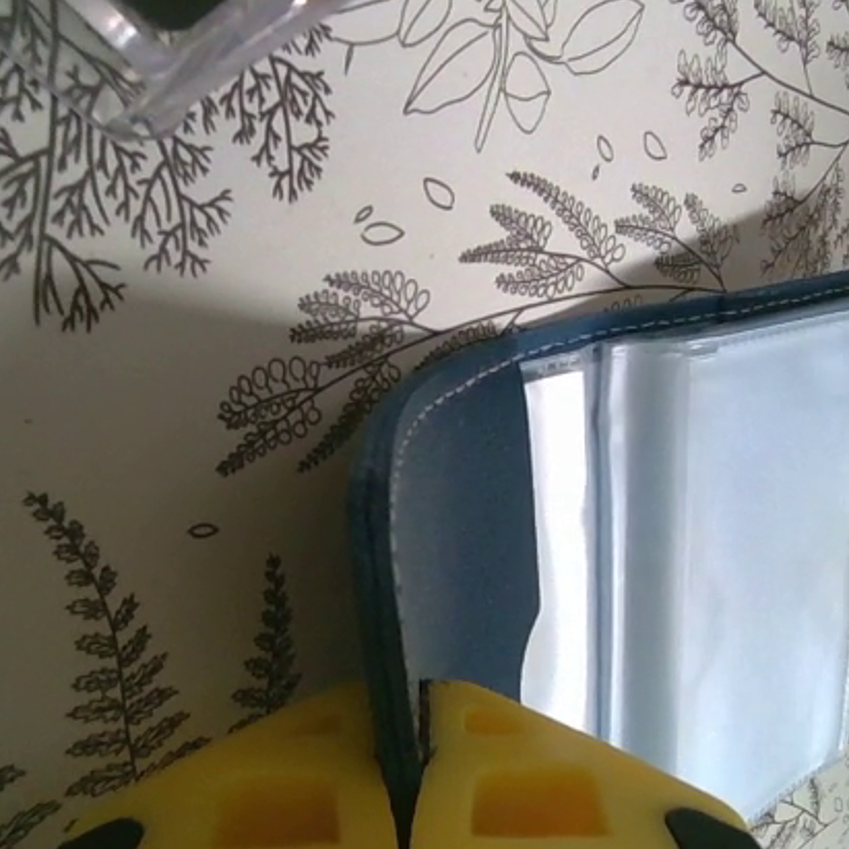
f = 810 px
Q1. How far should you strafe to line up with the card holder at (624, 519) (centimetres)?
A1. 3 centimetres to the right, more or less.

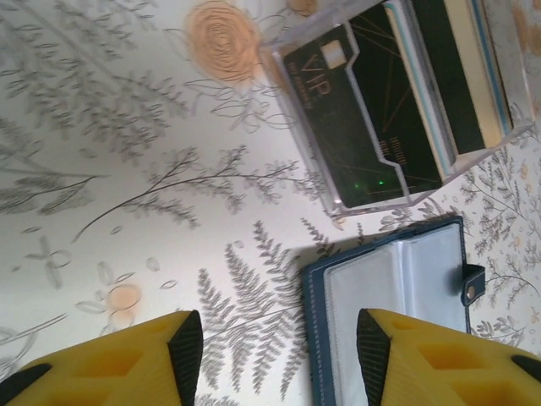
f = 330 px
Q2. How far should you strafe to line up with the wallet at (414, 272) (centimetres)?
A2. 9 centimetres to the right, more or less.

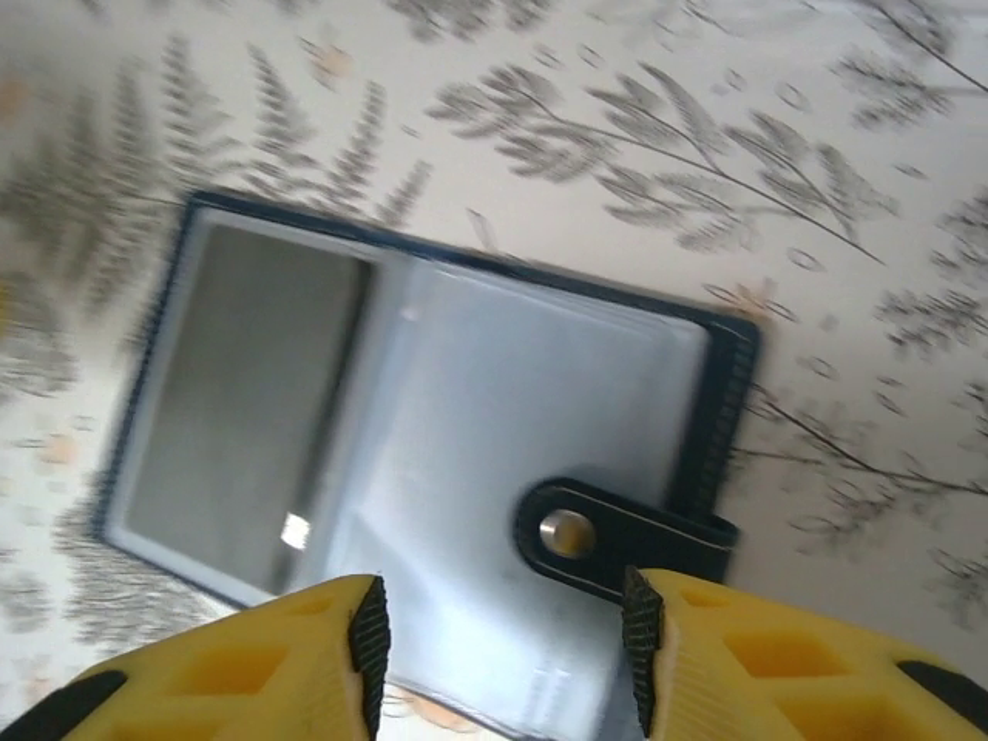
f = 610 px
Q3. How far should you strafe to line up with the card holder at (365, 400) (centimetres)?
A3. 4 centimetres to the left, more or less.

